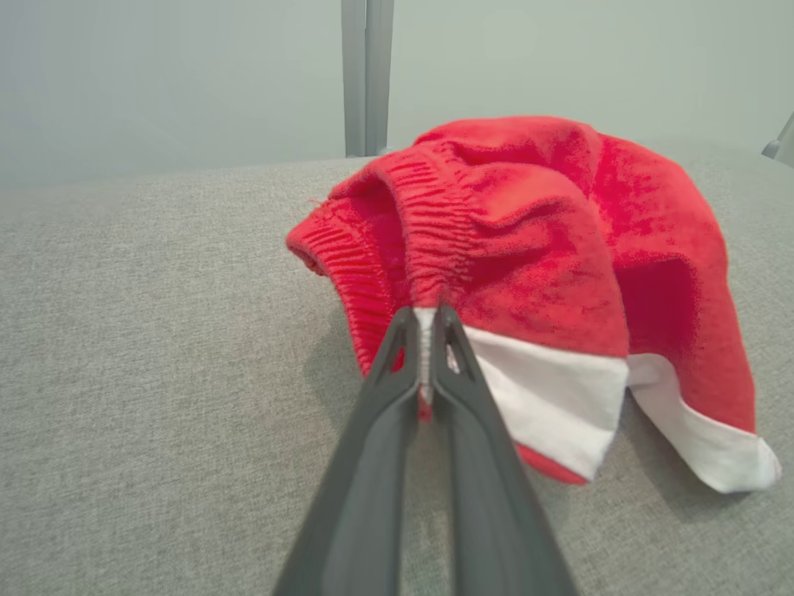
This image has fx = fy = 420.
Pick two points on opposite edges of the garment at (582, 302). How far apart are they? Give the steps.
Actual span ~ 15.5 cm
Endpoints: (353, 176), (753, 397)
Span in the image = sqrt((753 - 353)**2 + (397 - 176)**2) = 457 px
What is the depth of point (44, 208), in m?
0.258
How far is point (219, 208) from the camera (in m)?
0.276
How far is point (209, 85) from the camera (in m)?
0.506
